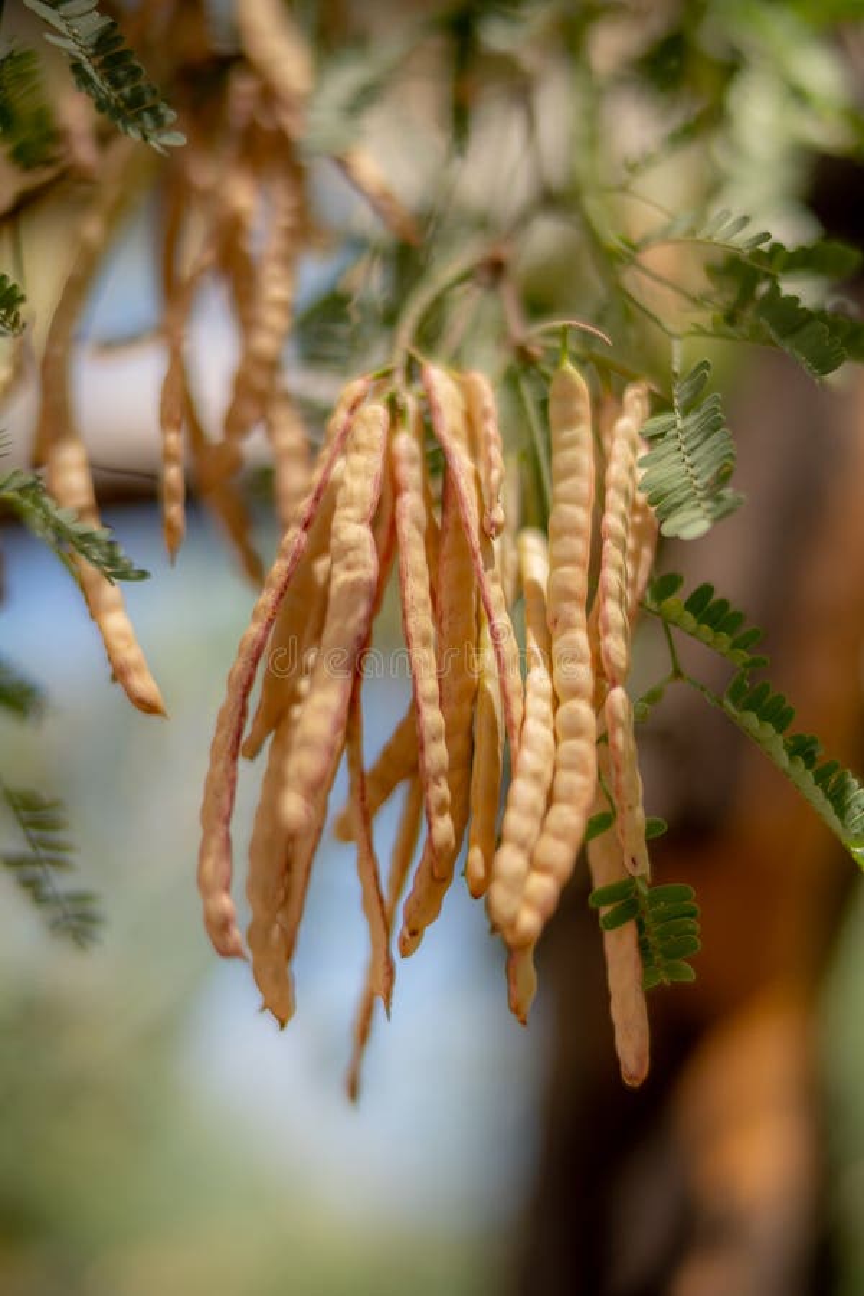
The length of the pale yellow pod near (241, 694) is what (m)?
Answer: close to 0.143 m
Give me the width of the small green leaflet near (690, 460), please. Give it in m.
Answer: I'd estimate 0.024 m.
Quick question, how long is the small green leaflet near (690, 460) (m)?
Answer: It's about 0.046 m long.
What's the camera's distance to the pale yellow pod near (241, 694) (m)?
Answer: Roughly 0.496 m from the viewpoint.
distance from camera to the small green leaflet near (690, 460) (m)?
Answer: I'd say 0.519 m.
